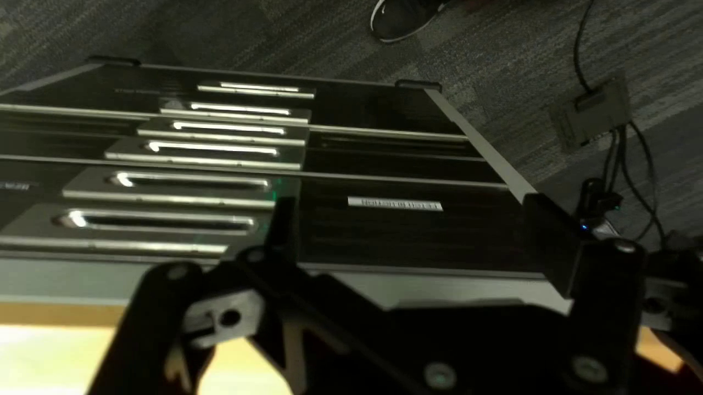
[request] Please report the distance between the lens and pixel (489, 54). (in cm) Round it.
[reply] 119 cm
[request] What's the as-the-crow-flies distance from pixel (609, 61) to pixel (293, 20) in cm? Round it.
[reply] 97 cm
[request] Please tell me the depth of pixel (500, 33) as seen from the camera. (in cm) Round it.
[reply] 116 cm
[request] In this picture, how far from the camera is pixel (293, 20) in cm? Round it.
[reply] 110 cm
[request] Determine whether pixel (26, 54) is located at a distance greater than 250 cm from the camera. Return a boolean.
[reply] false
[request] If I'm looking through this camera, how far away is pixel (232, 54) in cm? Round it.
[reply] 114 cm
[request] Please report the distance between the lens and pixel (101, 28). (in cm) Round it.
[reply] 107 cm
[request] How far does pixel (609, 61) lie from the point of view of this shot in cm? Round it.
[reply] 124 cm
